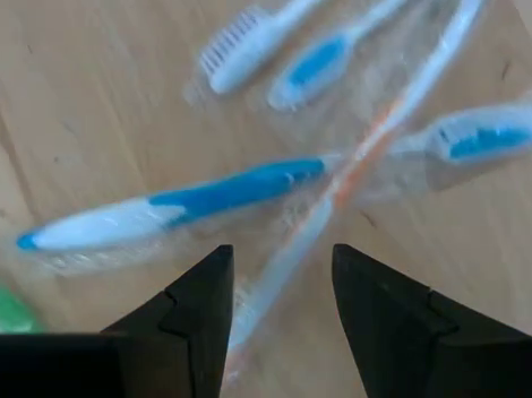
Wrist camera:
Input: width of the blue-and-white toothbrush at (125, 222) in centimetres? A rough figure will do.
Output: 1 centimeter
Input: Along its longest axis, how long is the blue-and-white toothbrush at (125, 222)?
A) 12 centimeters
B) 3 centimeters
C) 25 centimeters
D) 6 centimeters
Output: A)
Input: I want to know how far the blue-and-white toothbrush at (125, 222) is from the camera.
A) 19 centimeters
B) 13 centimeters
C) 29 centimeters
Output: B)
